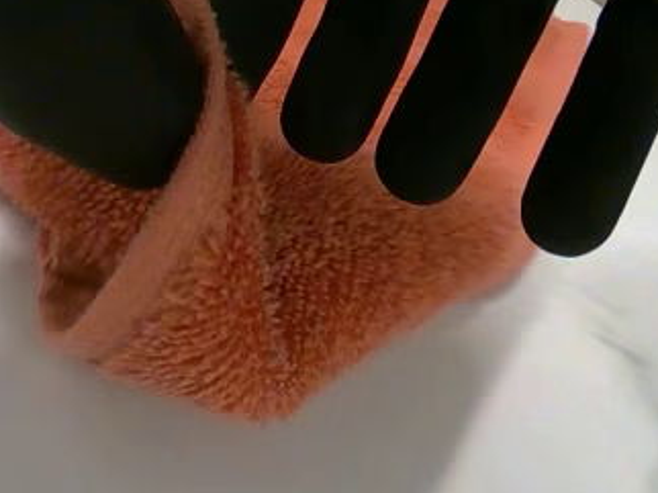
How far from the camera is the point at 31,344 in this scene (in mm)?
137

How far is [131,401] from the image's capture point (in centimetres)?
13.8

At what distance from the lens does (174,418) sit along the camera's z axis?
0.459 ft

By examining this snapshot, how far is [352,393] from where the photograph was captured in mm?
160

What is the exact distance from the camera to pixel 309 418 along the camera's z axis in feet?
0.500

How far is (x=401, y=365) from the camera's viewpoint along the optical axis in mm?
171

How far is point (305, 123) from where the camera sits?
0.140 meters

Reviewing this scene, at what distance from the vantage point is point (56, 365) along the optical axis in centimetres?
13.6
